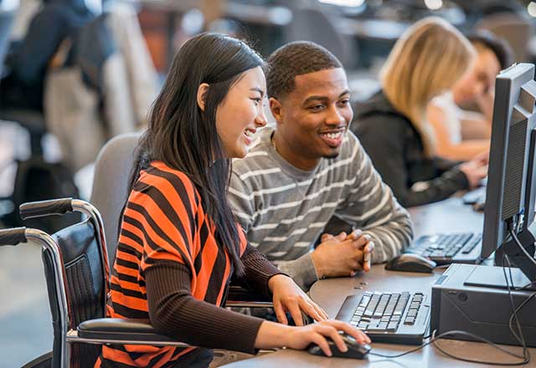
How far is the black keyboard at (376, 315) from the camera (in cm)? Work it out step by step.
Endpoints: (335, 317), (429, 321)
Real span ≈ 17.0 cm
Span in pixels = √((429 − 335)² + (321 − 317)²) = 94 px
Focal length ≈ 1740 px
Distance from the camera = focal length × real span ÷ span in pixels = 1740 × 17.0 ÷ 94 = 314.7 cm
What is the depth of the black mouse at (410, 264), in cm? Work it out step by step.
Endpoints: (386, 263), (436, 266)
Real span ≈ 10.0 cm
Span in pixels = √((436 − 386)² + (266 − 263)²) = 50 px
Distance from the camera = focal length × real span ÷ span in pixels = 1740 × 10.0 ÷ 50 = 348.0 cm
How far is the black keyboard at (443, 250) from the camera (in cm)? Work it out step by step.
Endpoints: (405, 252), (481, 248)
Real span ≈ 15.8 cm
Span in pixels = √((481 − 405)² + (252 − 248)²) = 76 px
Distance from the camera = focal length × real span ÷ span in pixels = 1740 × 15.8 ÷ 76 = 361.7 cm
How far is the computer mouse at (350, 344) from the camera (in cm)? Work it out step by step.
Endpoints: (309, 346), (369, 351)
Real span ≈ 10.4 cm
Span in pixels = √((369 − 309)² + (351 − 346)²) = 60 px
Distance from the camera = focal length × real span ÷ span in pixels = 1740 × 10.4 ÷ 60 = 301.6 cm
